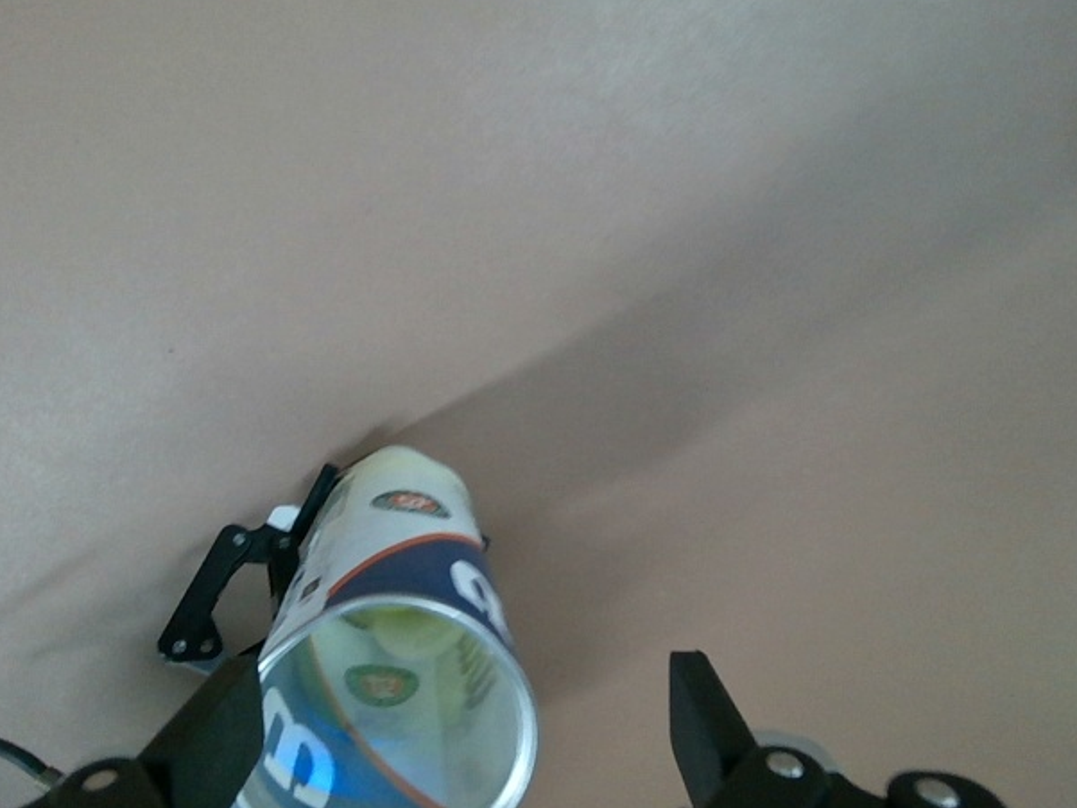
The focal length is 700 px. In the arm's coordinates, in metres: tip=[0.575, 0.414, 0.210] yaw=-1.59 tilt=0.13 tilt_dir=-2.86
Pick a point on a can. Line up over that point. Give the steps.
Can: at (398, 710)
Going straight down, the gripper lands at: (468, 601)
Error right in the picture: about -0.026 m
Error up in the picture: about -0.059 m
Picture right, in the arm's axes = (cos(yaw), sin(yaw)) = (cos(-1.59), sin(-1.59)) = (-0.019, -1.000)
Picture up, in the arm's axes = (-sin(yaw), cos(yaw)) = (1.000, -0.019)
Move = error right * picture right + error up * picture up = -0.026 * (-0.019, -1.000) + (-0.059) * (1.000, -0.019) = (-0.059, 0.027) m
New position = tip + move = (0.575, 0.414) + (-0.059, 0.027) = (0.516, 0.441) m
Length of the move = sqrt((-0.059)^2 + 0.027^2) = 0.065 m
Lined up to begin with (within 0.02 m)? 0.065 >= 0.02, so no
